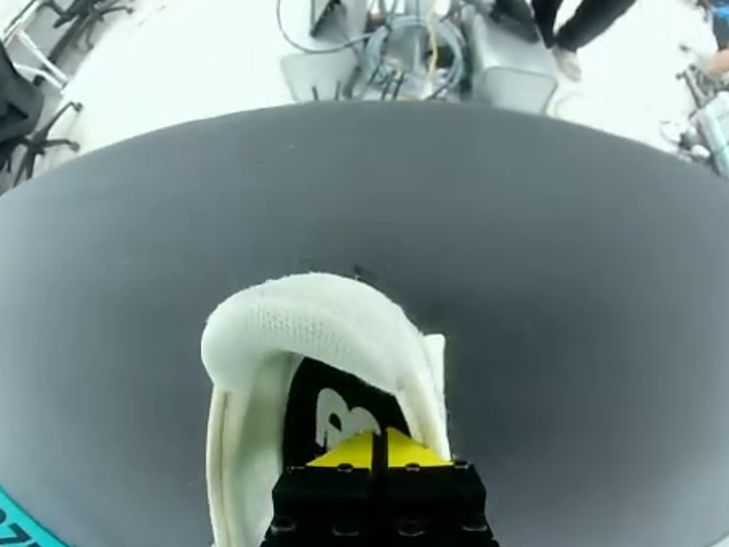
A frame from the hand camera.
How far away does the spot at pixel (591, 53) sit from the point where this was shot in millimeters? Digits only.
1103
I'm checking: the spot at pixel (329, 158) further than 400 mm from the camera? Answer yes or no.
no
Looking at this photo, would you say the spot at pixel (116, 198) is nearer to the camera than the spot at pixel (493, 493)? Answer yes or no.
no
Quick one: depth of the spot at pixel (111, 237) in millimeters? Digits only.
204
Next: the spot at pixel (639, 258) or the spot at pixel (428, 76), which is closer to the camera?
spot at pixel (639, 258)
